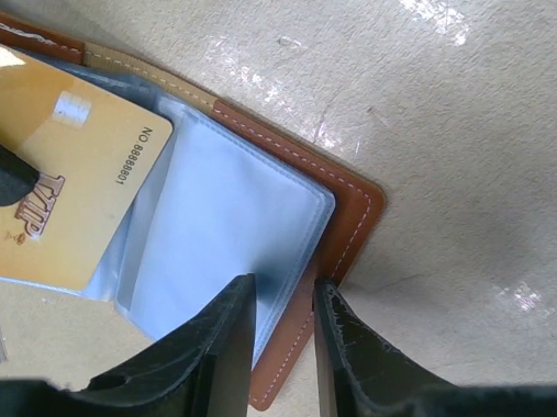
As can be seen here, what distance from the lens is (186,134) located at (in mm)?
148

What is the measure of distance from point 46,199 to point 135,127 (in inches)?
1.55

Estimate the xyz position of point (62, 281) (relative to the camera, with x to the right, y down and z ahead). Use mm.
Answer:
(-77, 26, 173)

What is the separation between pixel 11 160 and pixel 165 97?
0.158 feet

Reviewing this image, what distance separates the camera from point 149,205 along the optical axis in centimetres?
16.3

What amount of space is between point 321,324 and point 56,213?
101 millimetres

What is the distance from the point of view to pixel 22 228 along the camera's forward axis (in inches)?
6.31

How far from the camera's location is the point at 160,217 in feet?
0.54

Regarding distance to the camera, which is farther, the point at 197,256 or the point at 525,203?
the point at 197,256

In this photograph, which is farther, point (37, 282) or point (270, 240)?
point (37, 282)

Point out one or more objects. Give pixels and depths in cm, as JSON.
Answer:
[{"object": "card holder", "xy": [347, 224], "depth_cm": 13.8}, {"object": "gold card", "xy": [73, 180], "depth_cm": 15.3}]

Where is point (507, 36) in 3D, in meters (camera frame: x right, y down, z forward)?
(0.051, -0.039, 0.102)

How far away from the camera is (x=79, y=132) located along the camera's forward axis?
145mm

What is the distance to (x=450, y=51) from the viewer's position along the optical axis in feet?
0.36

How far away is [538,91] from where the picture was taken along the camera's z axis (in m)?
0.10

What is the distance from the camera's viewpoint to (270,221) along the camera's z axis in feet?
0.47

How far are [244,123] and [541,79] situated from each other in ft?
0.26

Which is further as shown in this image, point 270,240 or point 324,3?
point 270,240
